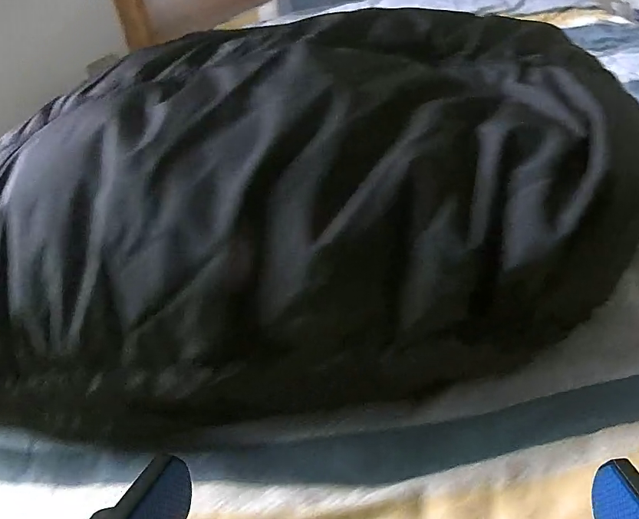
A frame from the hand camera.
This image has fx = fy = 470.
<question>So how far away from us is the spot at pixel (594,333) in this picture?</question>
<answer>about 19.7 cm</answer>
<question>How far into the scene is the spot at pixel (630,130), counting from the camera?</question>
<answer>about 17.5 cm</answer>
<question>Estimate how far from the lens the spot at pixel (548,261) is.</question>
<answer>about 16.1 cm</answer>
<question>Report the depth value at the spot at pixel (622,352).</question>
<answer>about 18.5 cm</answer>
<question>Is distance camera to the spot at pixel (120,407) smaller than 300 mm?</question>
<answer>yes</answer>
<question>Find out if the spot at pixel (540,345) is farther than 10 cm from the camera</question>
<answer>yes</answer>
